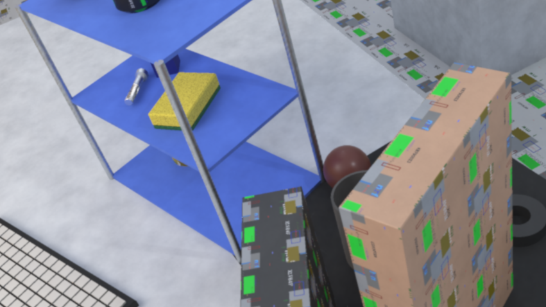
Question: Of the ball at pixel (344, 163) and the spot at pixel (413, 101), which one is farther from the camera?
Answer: The spot at pixel (413, 101)

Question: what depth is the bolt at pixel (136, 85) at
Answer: Around 95.0 centimetres

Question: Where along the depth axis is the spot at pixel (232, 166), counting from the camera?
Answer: Around 103.8 centimetres

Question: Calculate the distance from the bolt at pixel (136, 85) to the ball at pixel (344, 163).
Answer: Around 31.5 centimetres

